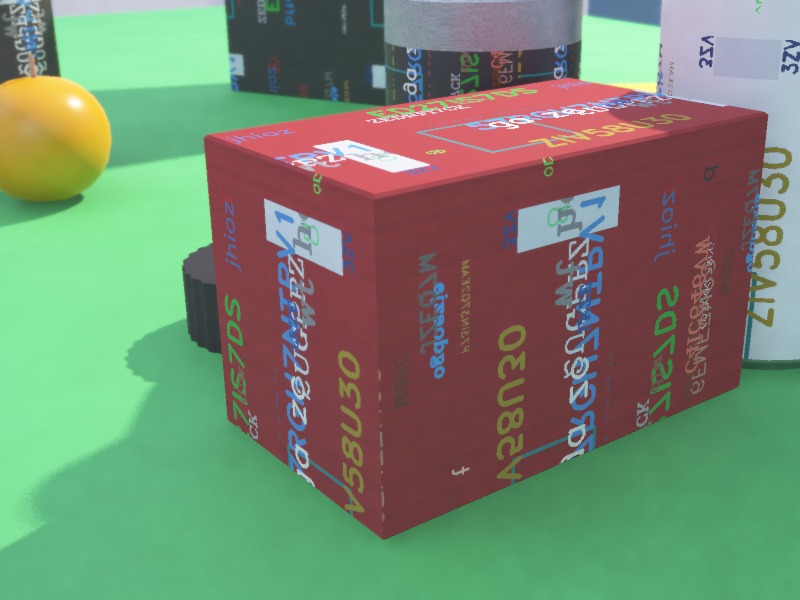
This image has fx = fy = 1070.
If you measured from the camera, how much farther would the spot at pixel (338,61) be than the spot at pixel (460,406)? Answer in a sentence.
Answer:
From the viewpoint, the spot at pixel (338,61) is farther than the spot at pixel (460,406) by approximately 477 millimetres.
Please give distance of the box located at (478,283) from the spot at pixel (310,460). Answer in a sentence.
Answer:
The direct distance between the box located at (478,283) and the spot at pixel (310,460) works out to 62 millimetres.
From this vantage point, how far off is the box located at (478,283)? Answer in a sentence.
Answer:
In camera coordinates, the box located at (478,283) has a depth of 231 millimetres.
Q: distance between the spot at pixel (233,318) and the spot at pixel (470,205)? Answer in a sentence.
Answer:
Measured point to point, the spot at pixel (233,318) and the spot at pixel (470,205) are 79 millimetres apart.
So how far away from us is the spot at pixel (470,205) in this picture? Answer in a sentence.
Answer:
From where the picture was taken, the spot at pixel (470,205) is about 223 millimetres away.
